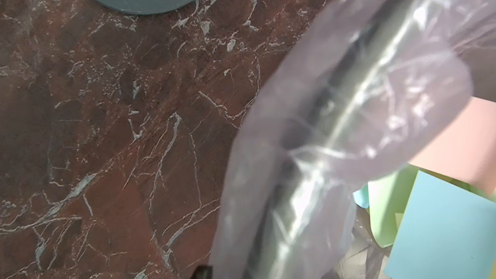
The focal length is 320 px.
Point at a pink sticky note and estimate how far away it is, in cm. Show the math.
Position in the image: (470, 151)
Endpoints: (451, 177), (489, 101)
Size in pixels = √((489 − 451)² + (177 − 101)²) = 85 px
True size ≈ 5.2 cm
Depth = focal length × true size ÷ size in pixels = 320 × 5.2 ÷ 85 = 19.6 cm
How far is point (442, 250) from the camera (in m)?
0.21
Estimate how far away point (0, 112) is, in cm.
33.1
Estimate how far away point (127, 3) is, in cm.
32.3
